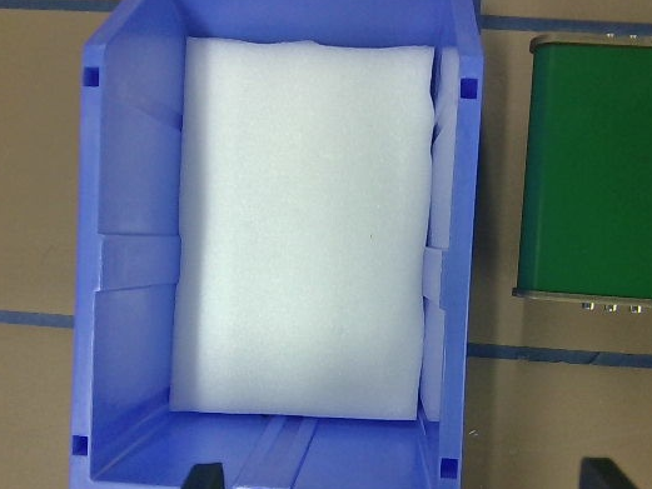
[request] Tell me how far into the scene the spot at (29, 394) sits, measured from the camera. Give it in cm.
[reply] 44.4 centimeters
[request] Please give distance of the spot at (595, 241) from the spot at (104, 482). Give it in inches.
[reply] 11.9 inches
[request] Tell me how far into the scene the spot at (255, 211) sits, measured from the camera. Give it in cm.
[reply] 39.0 centimeters
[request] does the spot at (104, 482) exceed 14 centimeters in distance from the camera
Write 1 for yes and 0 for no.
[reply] 1
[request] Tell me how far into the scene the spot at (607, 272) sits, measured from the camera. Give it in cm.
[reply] 33.3 centimeters
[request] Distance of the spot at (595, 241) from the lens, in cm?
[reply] 33.5 centimeters
